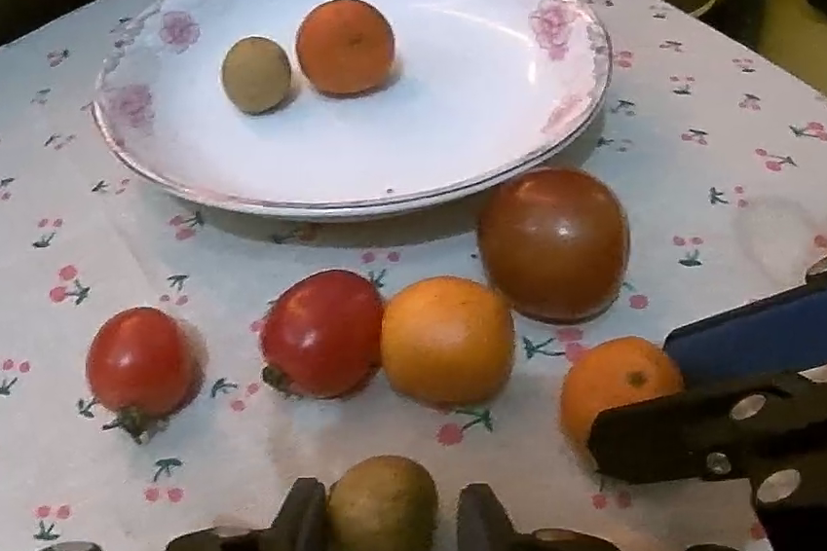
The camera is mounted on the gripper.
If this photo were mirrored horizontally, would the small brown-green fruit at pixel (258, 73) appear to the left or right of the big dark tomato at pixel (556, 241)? right
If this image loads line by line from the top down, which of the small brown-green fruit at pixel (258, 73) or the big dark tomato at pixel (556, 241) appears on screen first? the small brown-green fruit
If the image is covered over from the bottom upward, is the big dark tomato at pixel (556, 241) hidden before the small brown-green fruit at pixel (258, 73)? yes
